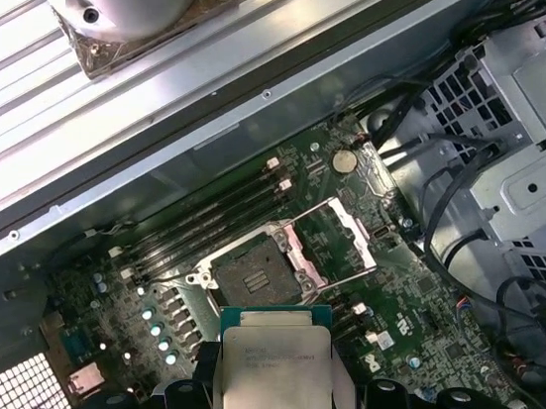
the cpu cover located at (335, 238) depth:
0.33 metres
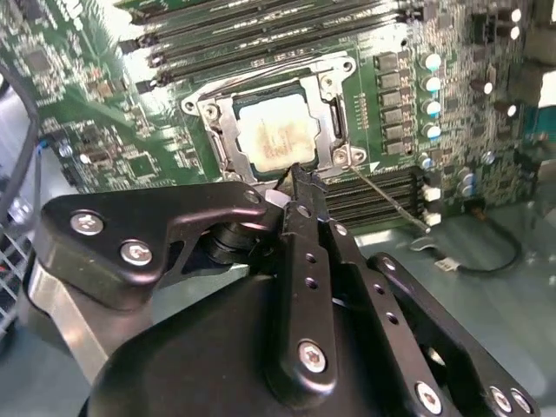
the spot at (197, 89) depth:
0.20 metres
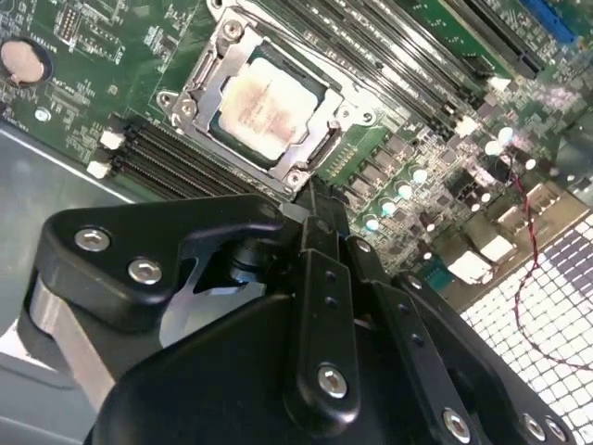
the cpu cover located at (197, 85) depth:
0.19 metres
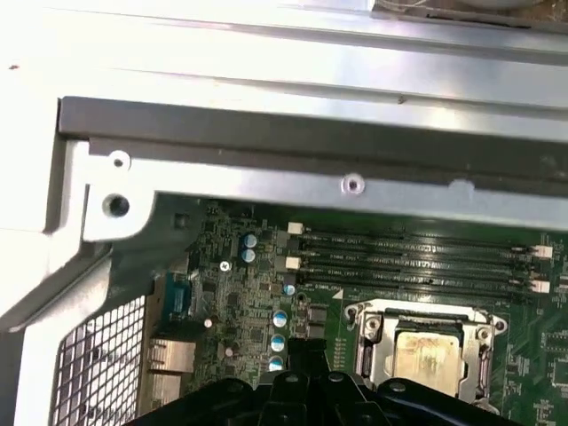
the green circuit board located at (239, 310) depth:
0.22 metres
